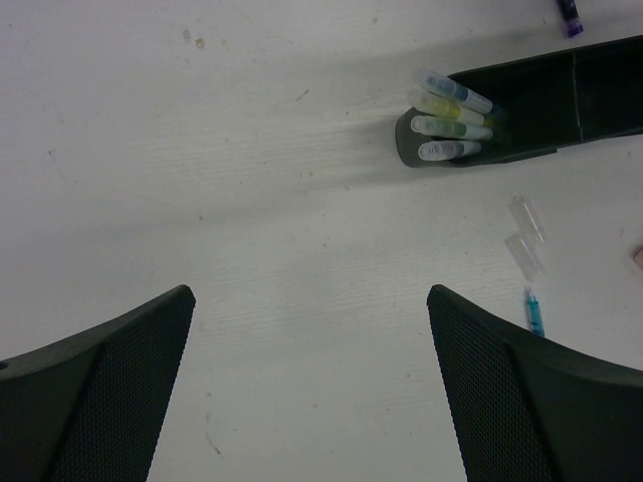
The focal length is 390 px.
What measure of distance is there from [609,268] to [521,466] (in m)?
0.33

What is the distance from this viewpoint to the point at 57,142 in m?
0.30

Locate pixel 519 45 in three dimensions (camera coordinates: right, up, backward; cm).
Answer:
(15.1, 15.6, -30.4)

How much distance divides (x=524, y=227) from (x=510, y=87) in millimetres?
133

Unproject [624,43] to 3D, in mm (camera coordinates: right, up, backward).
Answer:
(164, 111, -214)

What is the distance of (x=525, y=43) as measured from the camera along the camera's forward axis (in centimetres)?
30.4

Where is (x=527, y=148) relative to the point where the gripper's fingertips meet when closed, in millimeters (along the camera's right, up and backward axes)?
(125, 80, -78)

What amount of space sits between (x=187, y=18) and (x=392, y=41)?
0.15m

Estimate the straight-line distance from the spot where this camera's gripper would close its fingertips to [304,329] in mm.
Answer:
193

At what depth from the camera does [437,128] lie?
20.2 centimetres

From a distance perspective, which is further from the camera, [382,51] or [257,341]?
[257,341]

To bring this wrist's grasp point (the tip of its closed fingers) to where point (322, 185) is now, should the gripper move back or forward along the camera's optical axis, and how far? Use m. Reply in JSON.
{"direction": "forward", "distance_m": 0.167}

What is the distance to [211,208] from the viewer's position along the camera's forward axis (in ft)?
1.03

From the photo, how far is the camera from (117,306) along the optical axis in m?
0.32

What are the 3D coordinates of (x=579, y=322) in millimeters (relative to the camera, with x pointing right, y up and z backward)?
(224, -70, -345)

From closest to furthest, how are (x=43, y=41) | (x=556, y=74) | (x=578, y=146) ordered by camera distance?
1. (x=556, y=74)
2. (x=43, y=41)
3. (x=578, y=146)

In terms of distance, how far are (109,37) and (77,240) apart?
158 mm

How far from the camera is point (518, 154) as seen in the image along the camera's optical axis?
227mm

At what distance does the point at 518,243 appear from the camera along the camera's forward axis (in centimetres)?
33.1

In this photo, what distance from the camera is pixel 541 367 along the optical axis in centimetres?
7.5

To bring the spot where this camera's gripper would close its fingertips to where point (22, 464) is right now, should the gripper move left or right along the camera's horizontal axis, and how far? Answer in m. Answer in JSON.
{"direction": "left", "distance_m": 0.046}

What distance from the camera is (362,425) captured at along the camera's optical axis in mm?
352

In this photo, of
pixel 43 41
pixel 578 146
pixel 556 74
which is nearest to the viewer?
pixel 556 74

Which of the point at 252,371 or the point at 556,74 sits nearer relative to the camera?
the point at 556,74

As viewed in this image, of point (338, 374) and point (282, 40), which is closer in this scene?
point (282, 40)

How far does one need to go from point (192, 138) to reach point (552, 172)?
29.3 centimetres

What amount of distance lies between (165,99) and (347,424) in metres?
0.31
